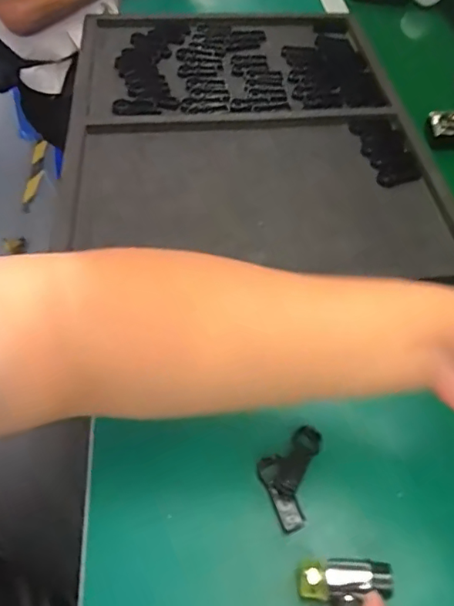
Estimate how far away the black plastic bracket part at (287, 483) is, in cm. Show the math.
Endpoints: (307, 425), (285, 533)
Actual size: about 8.4 cm
Apparent size = sqrt((307 - 285)^2 + (533 - 425)^2) = 110 px
Focal length: about 520 px
Distance from the camera = focal length * actual size / apparent size = 520 * 8.4 / 110 = 39.7 cm
